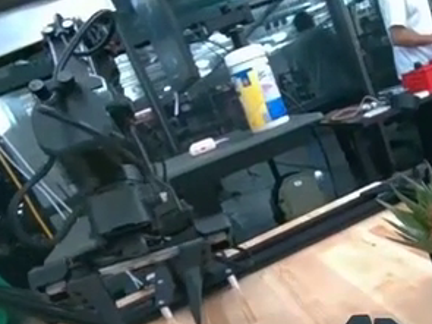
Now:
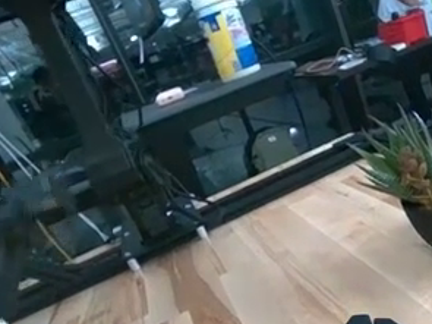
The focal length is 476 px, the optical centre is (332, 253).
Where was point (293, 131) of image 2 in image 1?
[318, 174]
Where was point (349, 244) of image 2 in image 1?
[378, 295]
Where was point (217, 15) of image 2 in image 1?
[249, 71]
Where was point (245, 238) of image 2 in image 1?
[275, 286]
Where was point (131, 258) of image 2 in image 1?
[164, 306]
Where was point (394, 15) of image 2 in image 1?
[417, 64]
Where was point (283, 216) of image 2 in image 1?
[312, 265]
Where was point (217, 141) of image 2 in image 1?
[244, 184]
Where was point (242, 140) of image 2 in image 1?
[268, 184]
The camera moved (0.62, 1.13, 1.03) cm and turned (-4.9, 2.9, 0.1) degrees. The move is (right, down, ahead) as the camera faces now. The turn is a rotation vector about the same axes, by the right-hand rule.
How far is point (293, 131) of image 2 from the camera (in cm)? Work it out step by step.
Same point in image 1: (318, 174)
Lens distortion: small
Corrected for the turn = (318, 174) rotated by (4.9, -2.9, -0.1) degrees = (293, 131)
Shift in x = 293 − 293 = 0 px, too small to triangulate
Depth by eye ≈ 329.1 cm
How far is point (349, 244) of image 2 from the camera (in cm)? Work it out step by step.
Same point in image 1: (378, 295)
Lens distortion: small
Corrected for the turn = (378, 295) rotated by (4.9, -2.9, -0.1) degrees = (354, 254)
Shift in y = 254 − 244 = 10 px
Pixels from centre = 254 − 253 = 1 px
Depth = (focal length × move down − pixels from centre × move ahead) / shift = (476 × 1.13 − 1 × 1.03) / 10 = (537.88 − 1.03) / 10 = 536.85 / 10 = 53.7 cm
